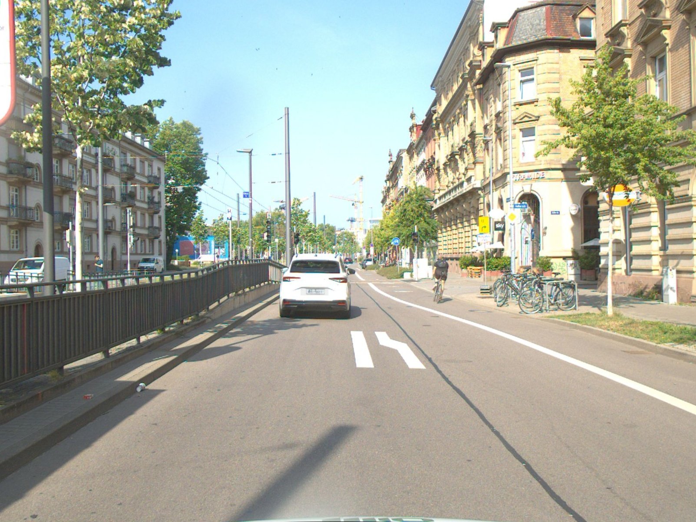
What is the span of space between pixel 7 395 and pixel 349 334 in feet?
27.6

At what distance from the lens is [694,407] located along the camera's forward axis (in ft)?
24.9

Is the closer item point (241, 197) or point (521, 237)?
point (241, 197)

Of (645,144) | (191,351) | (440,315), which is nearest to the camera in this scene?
(191,351)

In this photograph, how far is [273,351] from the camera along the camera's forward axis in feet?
37.7

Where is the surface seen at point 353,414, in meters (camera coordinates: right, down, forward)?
(0.06, 1.47, 7.07)

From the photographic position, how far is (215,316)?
15644 millimetres

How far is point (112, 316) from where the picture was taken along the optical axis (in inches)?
357

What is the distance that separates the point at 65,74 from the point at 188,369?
14.9ft

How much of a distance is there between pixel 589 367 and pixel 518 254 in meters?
32.5

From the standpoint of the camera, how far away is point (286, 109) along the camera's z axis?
40.9 meters

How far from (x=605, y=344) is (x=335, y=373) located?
254 inches

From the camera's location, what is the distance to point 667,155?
59.7 feet

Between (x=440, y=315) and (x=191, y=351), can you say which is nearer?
(x=191, y=351)

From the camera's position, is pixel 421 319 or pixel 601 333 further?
pixel 421 319

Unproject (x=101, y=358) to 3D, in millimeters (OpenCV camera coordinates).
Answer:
(-3043, 1150, 8654)

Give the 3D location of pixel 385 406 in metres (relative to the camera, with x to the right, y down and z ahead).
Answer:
(0.39, 1.45, 7.40)

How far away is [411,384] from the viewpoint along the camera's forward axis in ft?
28.2

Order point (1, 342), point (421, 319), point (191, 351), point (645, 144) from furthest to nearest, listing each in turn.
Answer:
point (421, 319) > point (645, 144) > point (191, 351) > point (1, 342)

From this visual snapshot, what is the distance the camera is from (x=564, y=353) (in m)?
11.9

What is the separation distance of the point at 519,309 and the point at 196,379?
47.4 feet

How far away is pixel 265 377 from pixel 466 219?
50.1 metres

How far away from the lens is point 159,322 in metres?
11.4
